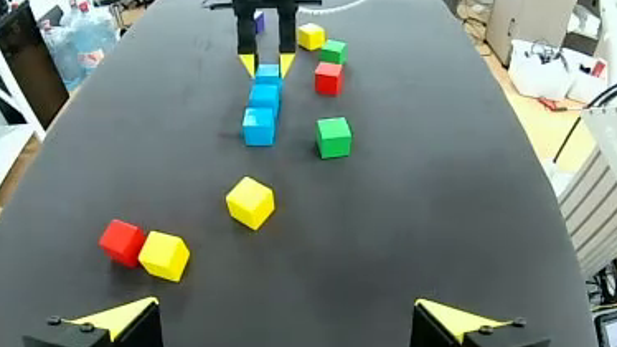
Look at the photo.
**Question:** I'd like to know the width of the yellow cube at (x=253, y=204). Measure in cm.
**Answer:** 3.9 cm

